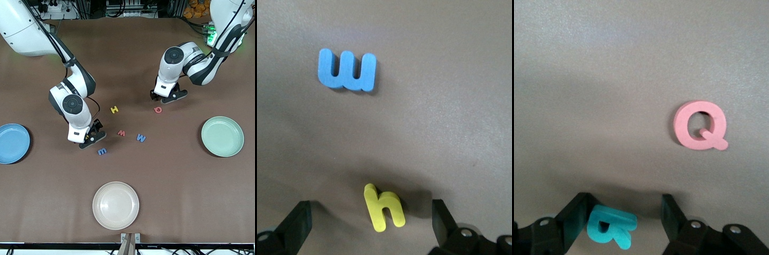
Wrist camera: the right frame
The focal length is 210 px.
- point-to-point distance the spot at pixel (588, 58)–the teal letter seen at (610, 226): 114 millimeters
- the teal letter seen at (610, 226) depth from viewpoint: 141 millimeters
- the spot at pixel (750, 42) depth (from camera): 129 millimeters
